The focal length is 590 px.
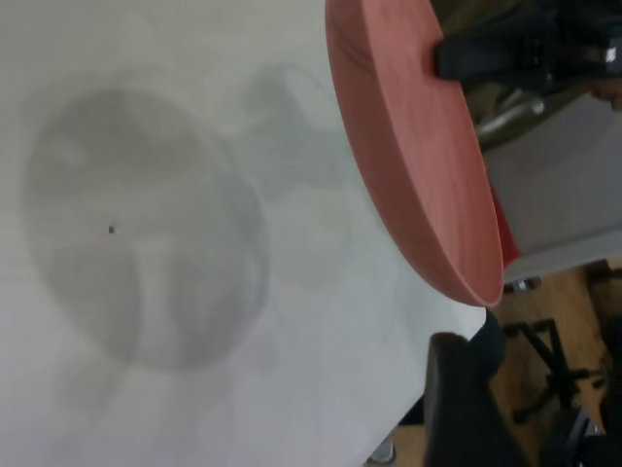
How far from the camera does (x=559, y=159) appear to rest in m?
1.388

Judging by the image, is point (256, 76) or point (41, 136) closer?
point (41, 136)

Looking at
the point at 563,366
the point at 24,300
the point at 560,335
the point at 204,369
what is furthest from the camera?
the point at 560,335

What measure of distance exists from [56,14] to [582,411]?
1.868ft

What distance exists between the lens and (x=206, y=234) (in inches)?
18.04

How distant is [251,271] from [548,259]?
112.4 centimetres

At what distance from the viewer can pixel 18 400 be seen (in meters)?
0.325

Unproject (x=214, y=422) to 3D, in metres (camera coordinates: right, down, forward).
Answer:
(-0.072, 0.126, 0.415)

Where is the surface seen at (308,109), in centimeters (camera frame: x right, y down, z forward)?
(-0.9, -13.4, 60.8)

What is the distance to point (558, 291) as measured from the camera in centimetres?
370.9

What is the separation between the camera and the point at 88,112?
0.411m

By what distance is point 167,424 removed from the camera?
388 mm

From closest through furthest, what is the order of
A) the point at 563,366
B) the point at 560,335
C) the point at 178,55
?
the point at 178,55 → the point at 563,366 → the point at 560,335

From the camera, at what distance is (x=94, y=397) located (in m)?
0.357

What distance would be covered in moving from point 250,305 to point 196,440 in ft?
0.365

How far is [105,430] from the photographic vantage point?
35.6 centimetres

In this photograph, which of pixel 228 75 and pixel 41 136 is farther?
pixel 228 75

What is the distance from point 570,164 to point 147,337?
1218 mm

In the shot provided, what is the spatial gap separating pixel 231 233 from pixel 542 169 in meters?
1.129

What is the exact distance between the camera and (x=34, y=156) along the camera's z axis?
37.2 centimetres

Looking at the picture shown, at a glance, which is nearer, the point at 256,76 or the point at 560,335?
the point at 256,76

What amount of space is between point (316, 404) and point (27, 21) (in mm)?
353

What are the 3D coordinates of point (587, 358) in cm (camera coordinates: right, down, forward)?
(169.8, 74.3, 378.7)
